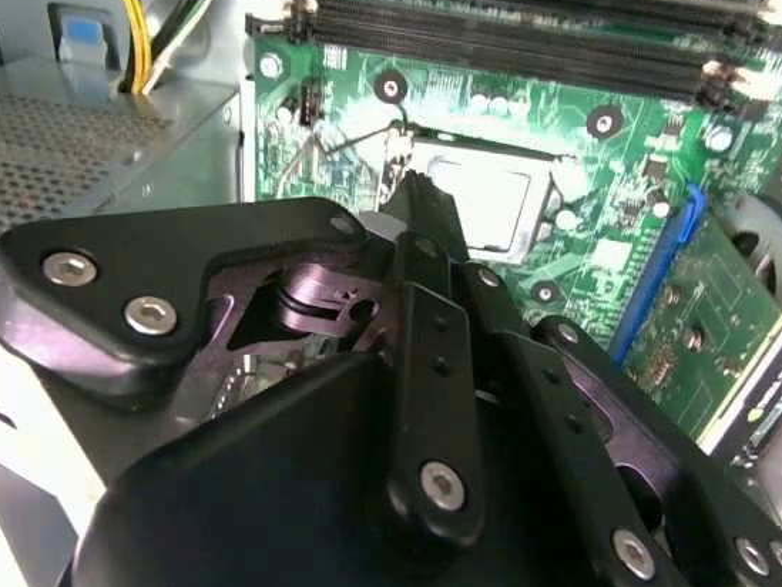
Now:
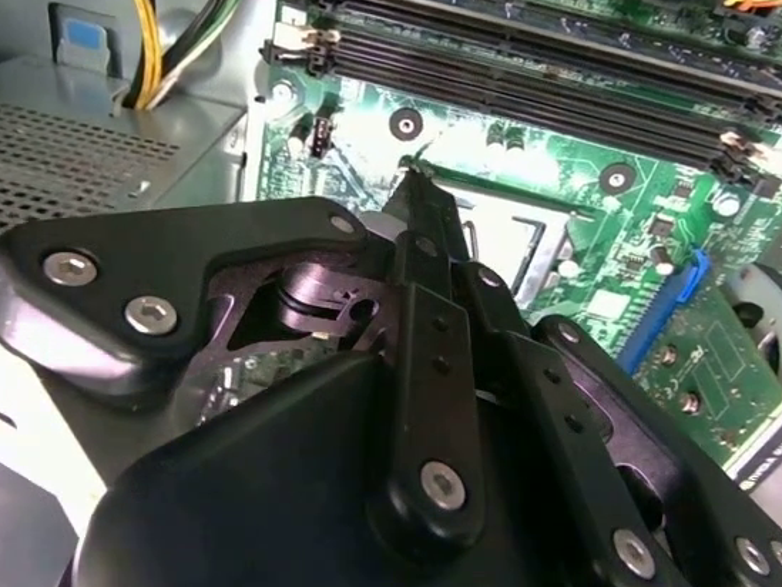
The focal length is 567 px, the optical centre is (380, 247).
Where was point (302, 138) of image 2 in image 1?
[291, 109]
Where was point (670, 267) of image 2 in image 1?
[666, 206]
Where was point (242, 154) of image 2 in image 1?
[239, 133]
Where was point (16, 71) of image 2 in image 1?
[21, 69]
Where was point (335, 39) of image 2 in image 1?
[312, 7]
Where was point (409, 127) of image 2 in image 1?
[393, 89]
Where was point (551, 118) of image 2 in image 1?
[532, 66]
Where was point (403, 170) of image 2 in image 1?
[393, 133]
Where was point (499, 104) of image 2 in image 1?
[478, 56]
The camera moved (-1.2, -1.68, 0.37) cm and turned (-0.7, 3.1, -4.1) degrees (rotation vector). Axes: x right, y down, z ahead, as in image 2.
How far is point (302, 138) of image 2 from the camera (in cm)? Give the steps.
Match in image 1: (291, 109)
Lens distortion: small
With the camera's turn undone = (291, 109) rotated by (0.7, -3.1, 4.1) degrees = (269, 93)
Disparity in y = 93 - 138 = -45 px
Pixels from centre = 93 - 247 = -154 px
Depth = (focal length * move down - pixels from centre * move ahead) / disparity = (567 * (-1.68) - (-154) * 0.37) / (-45) = (-952.56 - (-56.98)) / (-45) = -895.58 / (-45) = 19.9 cm
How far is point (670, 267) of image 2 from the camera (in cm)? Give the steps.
Match in image 1: (666, 206)
Lens distortion: small
With the camera's turn undone = (666, 206) rotated by (0.7, -3.1, 4.1) degrees = (631, 219)
Disparity in y = 219 - 267 = -48 px
Pixels from centre = 219 - 247 = -28 px
Depth = (focal length * move down - pixels from centre * move ahead) / disparity = (567 * (-1.68) - (-28) * 0.37) / (-48) = (-952.56 - (-10.36)) / (-48) = -942.2 / (-48) = 19.6 cm
